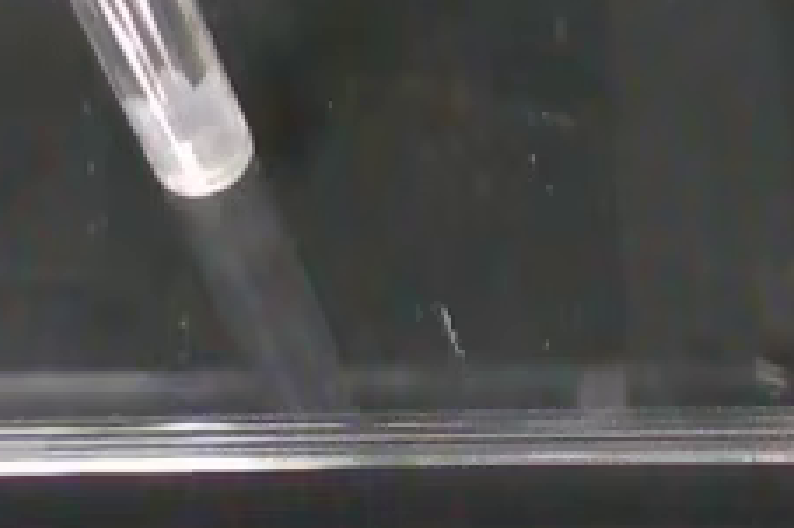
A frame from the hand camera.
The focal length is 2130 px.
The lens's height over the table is 28.6 cm.
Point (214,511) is 0.0 cm above the table.
